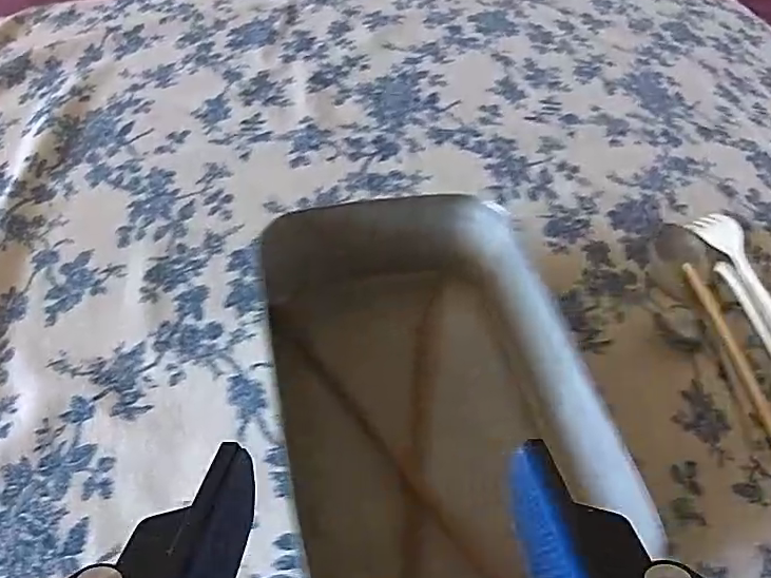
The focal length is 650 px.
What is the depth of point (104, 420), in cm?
27.7
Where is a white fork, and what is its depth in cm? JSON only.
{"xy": [735, 253], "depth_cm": 34.3}
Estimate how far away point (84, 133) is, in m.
0.435
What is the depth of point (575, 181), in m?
0.416
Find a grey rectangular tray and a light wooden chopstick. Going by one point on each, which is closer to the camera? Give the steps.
Grey rectangular tray: pixel (555, 357), depth ≈ 26.8 cm
Light wooden chopstick: pixel (755, 400), depth ≈ 29.6 cm
Compare the depths: 26.8 < 29.6
Answer: grey rectangular tray
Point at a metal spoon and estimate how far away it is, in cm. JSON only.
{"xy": [675, 243], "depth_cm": 36.1}
